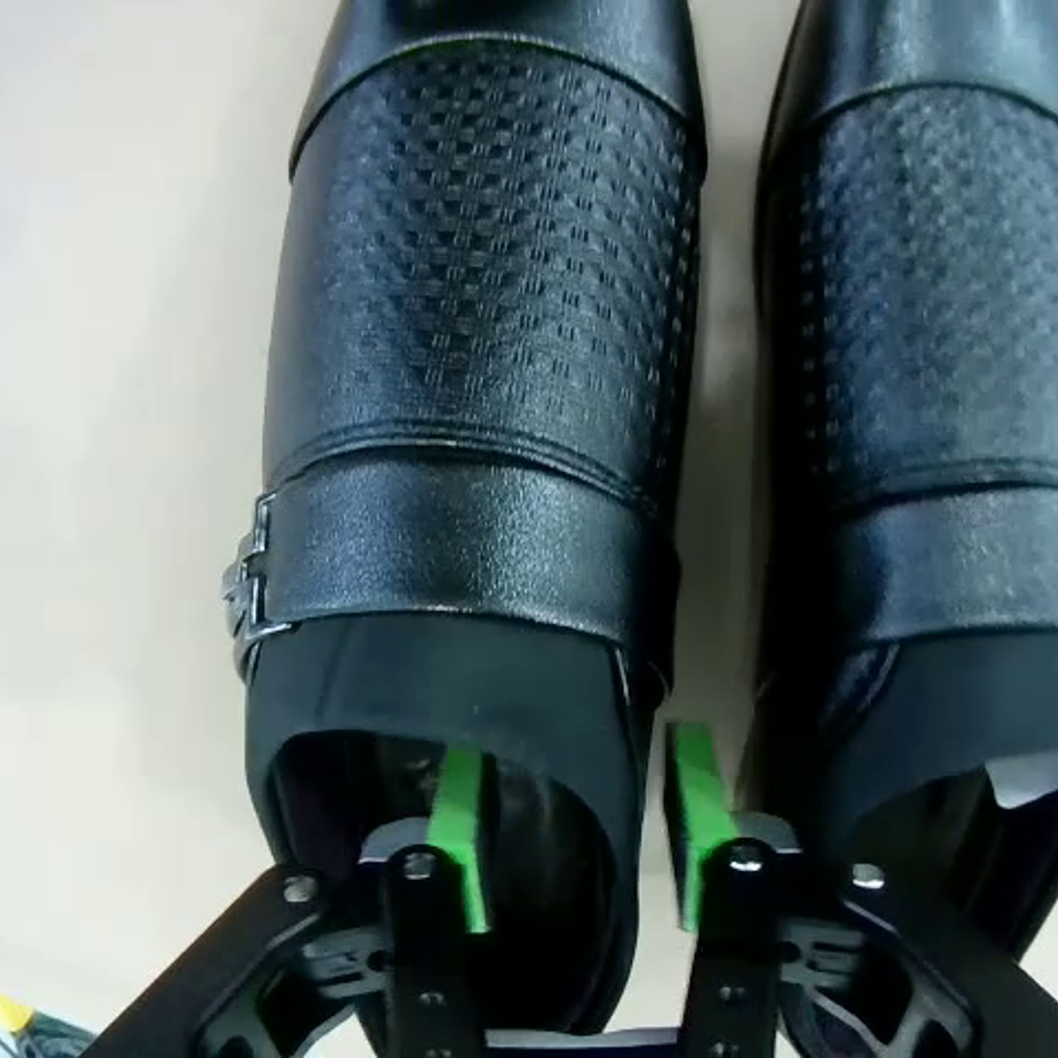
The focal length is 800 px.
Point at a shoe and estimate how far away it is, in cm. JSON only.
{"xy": [455, 578], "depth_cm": 10.3}
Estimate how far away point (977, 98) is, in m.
0.11
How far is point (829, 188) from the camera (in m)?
0.13
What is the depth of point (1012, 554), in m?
0.11
